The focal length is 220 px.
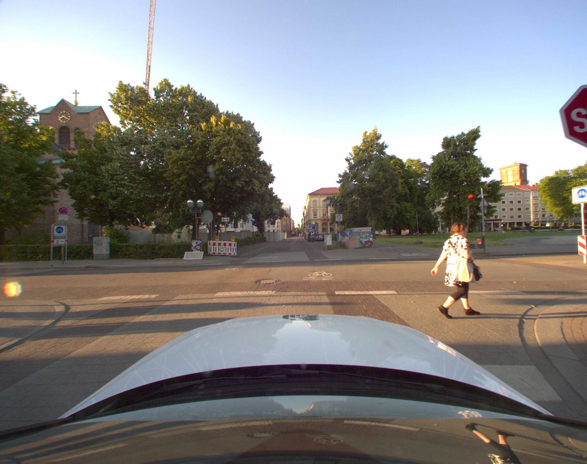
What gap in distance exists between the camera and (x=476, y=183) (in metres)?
16.8

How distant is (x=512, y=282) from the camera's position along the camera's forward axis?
5976mm

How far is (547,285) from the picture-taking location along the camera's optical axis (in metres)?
5.67

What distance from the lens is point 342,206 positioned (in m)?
55.3

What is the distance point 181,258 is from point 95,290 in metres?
7.81

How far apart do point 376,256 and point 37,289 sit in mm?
13706

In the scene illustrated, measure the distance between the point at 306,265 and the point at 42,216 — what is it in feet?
78.4

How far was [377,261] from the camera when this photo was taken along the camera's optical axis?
33.1 ft

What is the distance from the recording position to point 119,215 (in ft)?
105

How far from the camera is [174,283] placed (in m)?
6.89

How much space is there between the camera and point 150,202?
16854 mm

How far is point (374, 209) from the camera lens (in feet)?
106

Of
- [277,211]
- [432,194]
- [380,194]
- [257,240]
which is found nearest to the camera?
[432,194]

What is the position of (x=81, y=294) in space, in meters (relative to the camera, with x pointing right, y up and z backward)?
(-6.01, -1.74, -6.10)

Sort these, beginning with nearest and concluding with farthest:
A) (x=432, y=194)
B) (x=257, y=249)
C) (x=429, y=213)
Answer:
(x=432, y=194) → (x=257, y=249) → (x=429, y=213)

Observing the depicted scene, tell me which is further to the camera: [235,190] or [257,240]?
[257,240]

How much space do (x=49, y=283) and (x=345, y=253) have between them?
13584 mm

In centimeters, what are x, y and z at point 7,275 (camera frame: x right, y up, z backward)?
(-1239, -189, -937)

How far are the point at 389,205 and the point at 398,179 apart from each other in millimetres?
3878

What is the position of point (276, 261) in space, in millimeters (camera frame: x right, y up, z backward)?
(-1085, -1559, -11142)

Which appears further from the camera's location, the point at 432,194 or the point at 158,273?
the point at 432,194

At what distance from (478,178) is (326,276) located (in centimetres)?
1671

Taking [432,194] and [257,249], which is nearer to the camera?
[432,194]
